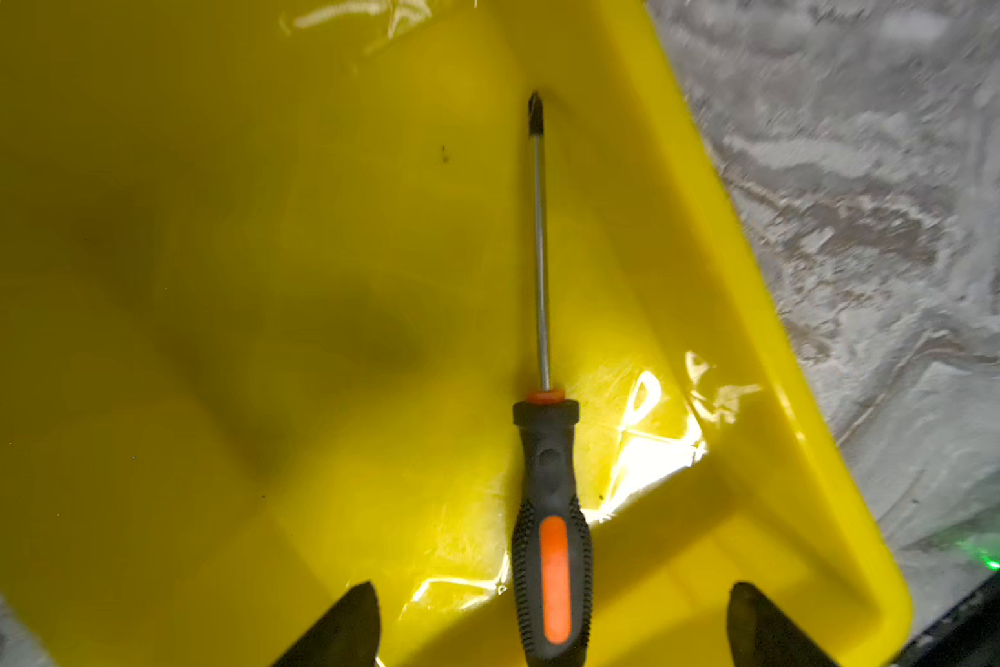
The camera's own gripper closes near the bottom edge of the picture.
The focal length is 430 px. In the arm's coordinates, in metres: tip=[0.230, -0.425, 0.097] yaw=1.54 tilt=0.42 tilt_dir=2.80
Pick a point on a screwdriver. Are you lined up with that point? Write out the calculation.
Screwdriver: at (552, 542)
Where the gripper would land: (533, 518)
Gap right in the picture ~ 0.006 m
Gap up in the picture ~ -0.007 m
Picture right, in the arm's axes = (cos(yaw), sin(yaw)) = (cos(1.54), sin(1.54)) = (0.031, 1.000)
Picture up, in the arm's axes = (-sin(yaw), cos(yaw)) = (-1.000, 0.031)
Move = gap right * picture right + gap up * picture up = 0.006 * (0.031, 1.000) + (-0.007) * (-1.000, 0.031) = (0.007, 0.006) m
New position = tip + move = (0.230, -0.425) + (0.007, 0.006) = (0.237, -0.419) m
Length of the move = sqrt(0.007**2 + 0.006**2) = 0.009 m
Lined up (within 0.02 m)? 0.009 < 0.02, so yes
